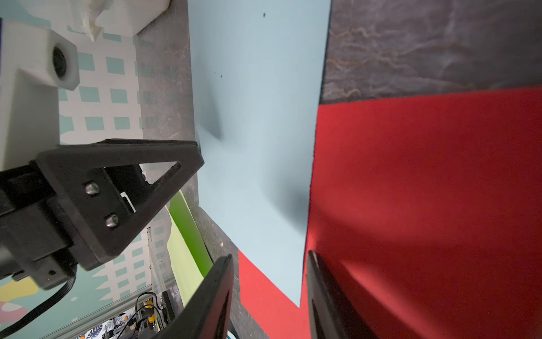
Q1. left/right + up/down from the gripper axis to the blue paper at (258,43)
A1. left by 0.2 inches; up by 3.8 inches

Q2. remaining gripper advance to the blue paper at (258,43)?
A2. 2.5 inches

